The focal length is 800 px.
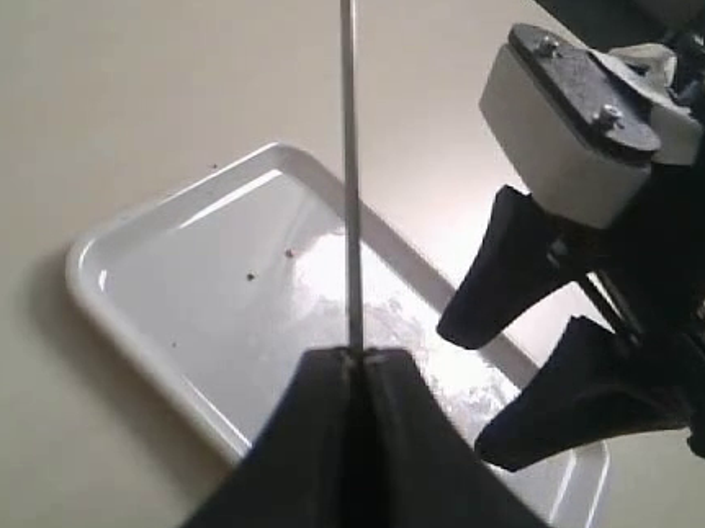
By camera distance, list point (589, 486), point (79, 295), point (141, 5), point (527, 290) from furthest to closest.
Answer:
point (141, 5)
point (589, 486)
point (79, 295)
point (527, 290)

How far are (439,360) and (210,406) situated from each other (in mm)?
143

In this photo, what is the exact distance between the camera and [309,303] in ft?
1.32

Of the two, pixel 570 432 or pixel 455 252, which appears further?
pixel 455 252

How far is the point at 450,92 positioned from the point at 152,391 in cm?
41.2

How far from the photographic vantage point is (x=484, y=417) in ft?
1.39

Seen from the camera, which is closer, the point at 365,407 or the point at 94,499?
the point at 365,407

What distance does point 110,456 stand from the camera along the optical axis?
0.983ft

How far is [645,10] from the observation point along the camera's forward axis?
315.5 cm

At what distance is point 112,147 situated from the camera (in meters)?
0.40

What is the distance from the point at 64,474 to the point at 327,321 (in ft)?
0.50

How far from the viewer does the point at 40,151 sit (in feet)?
1.22

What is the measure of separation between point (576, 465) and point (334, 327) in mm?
152

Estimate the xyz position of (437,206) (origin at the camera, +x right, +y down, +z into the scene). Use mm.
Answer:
(56, -38, 532)

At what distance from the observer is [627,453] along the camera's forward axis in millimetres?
476

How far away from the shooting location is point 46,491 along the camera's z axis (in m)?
0.28

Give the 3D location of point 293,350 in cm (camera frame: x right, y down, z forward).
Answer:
(-2.7, 4.0, 37.8)

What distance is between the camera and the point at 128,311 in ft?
1.12

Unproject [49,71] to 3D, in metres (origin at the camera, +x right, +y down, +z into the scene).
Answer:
(-0.155, -0.099, 0.407)

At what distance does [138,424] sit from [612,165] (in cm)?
20.2

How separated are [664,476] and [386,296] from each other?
197mm

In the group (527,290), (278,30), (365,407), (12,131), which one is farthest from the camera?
(278,30)
